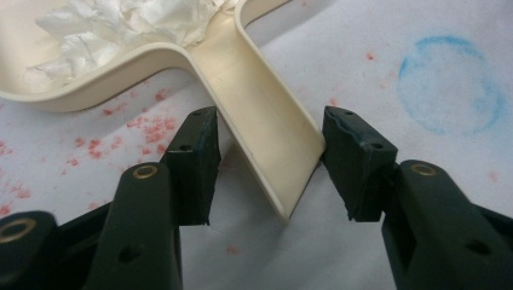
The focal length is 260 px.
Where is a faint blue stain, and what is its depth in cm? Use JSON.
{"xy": [453, 99], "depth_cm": 11.5}
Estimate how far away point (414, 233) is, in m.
0.061
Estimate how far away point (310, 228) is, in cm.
10.4
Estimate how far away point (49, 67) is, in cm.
11.4
